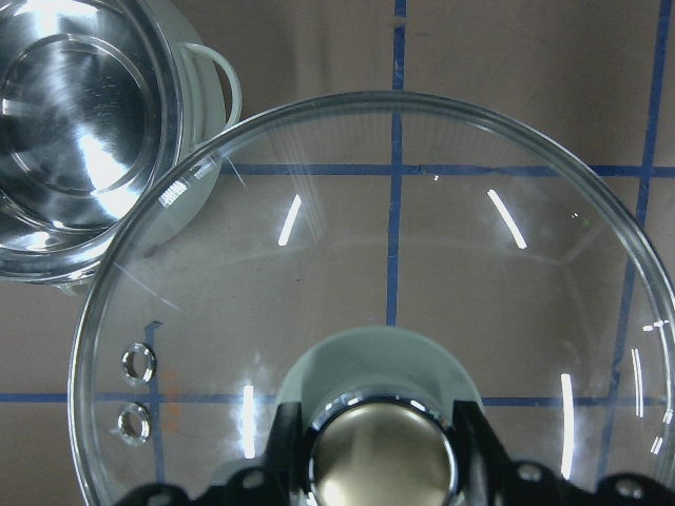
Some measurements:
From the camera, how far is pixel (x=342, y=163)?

About 45.1 cm.

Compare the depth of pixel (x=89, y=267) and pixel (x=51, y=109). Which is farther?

Pixel (x=51, y=109) is further away.

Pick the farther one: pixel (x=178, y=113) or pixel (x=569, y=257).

pixel (x=569, y=257)

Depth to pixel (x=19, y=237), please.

Around 38.5 cm.

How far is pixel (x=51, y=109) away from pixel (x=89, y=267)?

About 15.8 cm, straight-line.

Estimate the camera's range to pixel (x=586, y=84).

Looks like 44.1 cm.

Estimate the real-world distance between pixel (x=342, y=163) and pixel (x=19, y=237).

~27.2 cm

